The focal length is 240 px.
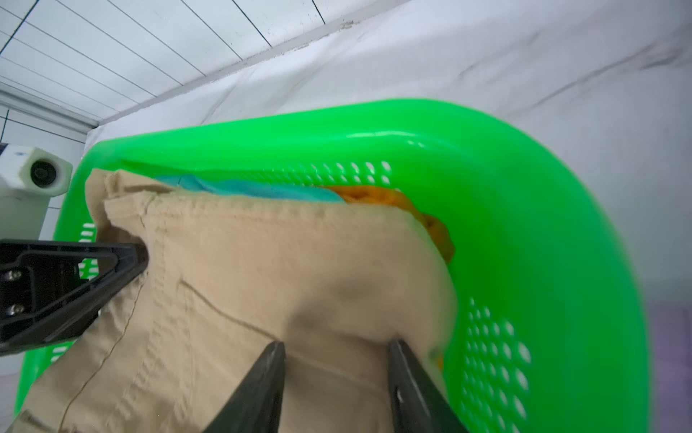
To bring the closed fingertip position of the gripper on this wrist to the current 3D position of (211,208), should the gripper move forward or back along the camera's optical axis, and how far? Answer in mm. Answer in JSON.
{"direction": "forward", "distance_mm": 21}

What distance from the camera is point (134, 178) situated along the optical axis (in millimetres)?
152

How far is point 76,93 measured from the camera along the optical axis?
1.384 ft

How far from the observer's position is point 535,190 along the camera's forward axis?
2.65 inches

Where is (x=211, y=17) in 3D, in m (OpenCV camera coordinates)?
(-0.141, -0.203, 0.265)

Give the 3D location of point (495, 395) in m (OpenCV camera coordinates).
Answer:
(0.061, 0.065, 0.094)

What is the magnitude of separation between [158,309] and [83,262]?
6.7cm

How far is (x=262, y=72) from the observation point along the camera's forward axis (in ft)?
0.941

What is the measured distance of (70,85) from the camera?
1.325 feet

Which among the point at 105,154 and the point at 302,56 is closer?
the point at 105,154

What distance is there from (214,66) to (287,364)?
372 millimetres

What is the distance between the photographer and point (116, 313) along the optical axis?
158 mm

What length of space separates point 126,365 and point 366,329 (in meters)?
0.153

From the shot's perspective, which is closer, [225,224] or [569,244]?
[569,244]

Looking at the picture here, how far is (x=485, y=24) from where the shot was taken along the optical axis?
0.172 m

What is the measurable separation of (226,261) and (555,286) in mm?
124

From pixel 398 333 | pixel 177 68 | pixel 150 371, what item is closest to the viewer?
pixel 398 333

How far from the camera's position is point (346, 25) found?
0.238 meters

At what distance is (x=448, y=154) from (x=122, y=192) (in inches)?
7.40

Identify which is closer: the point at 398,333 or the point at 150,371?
the point at 398,333

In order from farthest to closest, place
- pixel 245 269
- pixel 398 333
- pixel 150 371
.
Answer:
pixel 150 371
pixel 245 269
pixel 398 333

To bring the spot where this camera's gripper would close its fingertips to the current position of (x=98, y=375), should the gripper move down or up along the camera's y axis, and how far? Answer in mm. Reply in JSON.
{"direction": "down", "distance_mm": 39}

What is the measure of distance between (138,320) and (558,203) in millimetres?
211

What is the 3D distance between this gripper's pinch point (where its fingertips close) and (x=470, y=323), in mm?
67

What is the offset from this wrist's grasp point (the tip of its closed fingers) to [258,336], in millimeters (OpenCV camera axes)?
(-36, -2, 11)

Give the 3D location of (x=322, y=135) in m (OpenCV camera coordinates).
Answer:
(-0.007, -0.032, 0.104)

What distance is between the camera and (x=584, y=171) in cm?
13.3
